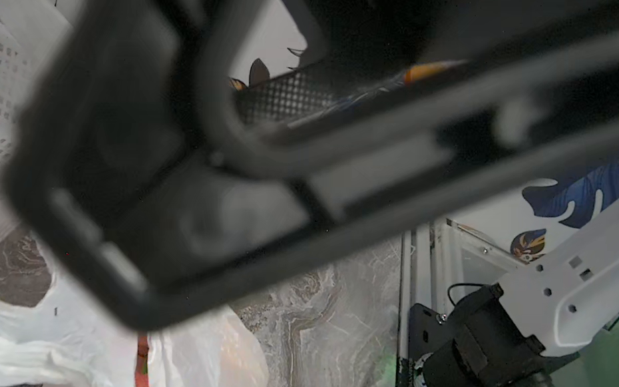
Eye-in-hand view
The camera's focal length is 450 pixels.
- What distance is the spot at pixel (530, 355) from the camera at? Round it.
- 41 cm
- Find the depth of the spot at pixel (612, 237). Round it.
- 37 cm
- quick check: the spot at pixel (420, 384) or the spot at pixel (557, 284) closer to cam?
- The spot at pixel (557, 284)
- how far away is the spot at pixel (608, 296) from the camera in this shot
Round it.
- 37 cm
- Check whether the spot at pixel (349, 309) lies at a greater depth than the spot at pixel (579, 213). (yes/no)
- No
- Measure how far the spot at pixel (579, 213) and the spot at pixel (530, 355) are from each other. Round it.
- 39 cm
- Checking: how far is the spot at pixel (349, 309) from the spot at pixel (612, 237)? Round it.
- 26 cm
